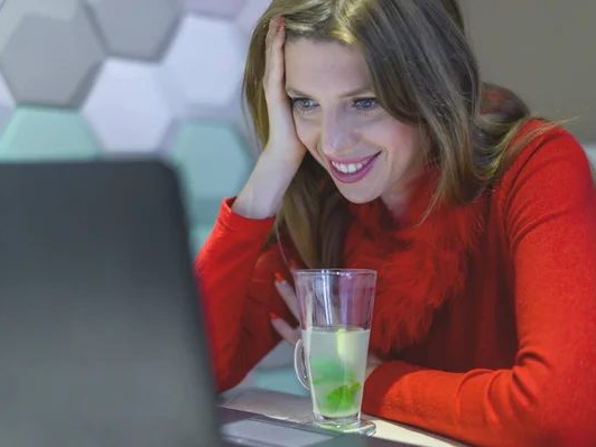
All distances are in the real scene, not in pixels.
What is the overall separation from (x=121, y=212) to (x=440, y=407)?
0.53 metres

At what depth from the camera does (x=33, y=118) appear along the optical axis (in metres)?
1.25

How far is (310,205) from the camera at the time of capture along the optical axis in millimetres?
1294

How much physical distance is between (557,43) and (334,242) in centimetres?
75

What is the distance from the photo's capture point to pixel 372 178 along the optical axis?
1101 mm

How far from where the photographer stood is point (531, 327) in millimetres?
855

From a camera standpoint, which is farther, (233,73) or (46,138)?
(233,73)

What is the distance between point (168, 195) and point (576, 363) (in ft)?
1.85

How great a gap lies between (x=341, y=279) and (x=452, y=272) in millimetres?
291

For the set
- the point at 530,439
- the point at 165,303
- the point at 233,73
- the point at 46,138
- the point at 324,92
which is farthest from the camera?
the point at 233,73

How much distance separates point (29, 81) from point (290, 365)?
2.69 feet

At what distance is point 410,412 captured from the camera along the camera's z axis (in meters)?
0.88

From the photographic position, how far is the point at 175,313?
445 mm

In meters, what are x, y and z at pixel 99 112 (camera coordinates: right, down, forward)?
(-0.36, -0.20, 1.33)

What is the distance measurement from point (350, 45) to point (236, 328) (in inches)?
19.8

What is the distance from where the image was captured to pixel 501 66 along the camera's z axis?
1716 millimetres

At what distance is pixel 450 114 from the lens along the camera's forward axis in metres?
1.03

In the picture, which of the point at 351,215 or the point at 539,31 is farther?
the point at 539,31

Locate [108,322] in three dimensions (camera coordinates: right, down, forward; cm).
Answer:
(-11, 6, 45)

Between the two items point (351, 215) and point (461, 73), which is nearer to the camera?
point (461, 73)

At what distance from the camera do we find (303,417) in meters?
0.91

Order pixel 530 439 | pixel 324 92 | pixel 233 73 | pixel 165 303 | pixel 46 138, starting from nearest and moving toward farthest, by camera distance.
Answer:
1. pixel 165 303
2. pixel 530 439
3. pixel 324 92
4. pixel 46 138
5. pixel 233 73

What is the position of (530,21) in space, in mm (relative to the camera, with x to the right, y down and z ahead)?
(524, -455, 1664)
